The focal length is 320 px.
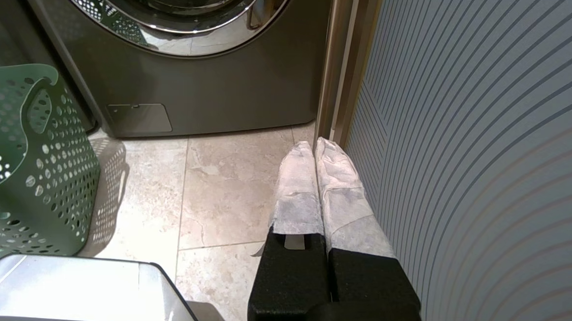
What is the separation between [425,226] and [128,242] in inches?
28.08

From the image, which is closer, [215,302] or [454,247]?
[454,247]

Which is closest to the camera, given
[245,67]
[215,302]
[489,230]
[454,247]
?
[489,230]

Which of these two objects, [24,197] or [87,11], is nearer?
[24,197]

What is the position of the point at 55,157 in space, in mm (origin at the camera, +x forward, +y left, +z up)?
(651, 482, 7)

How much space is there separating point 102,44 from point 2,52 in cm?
25.3

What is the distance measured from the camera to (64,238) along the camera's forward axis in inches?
26.89

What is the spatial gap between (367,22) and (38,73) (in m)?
0.766

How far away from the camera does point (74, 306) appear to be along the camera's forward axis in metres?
0.439

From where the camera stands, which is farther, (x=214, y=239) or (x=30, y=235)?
(x=214, y=239)

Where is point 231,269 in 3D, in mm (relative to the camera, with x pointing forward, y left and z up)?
(744, 129, -257)

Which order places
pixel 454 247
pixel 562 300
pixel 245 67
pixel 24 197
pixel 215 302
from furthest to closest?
pixel 245 67, pixel 215 302, pixel 24 197, pixel 454 247, pixel 562 300

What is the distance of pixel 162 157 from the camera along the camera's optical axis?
3.166ft

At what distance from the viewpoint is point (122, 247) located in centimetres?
77.2

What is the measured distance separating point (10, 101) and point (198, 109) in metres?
0.452

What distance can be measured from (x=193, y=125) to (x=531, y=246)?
0.909 m

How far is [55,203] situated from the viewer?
638mm

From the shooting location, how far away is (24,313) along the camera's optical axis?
431 mm

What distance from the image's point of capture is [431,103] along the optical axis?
0.308 meters

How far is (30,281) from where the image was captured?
46.2 centimetres

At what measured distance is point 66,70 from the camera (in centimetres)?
85.6

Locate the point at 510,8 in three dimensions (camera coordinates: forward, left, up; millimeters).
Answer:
(204, -147, 100)

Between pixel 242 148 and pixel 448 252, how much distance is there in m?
0.773
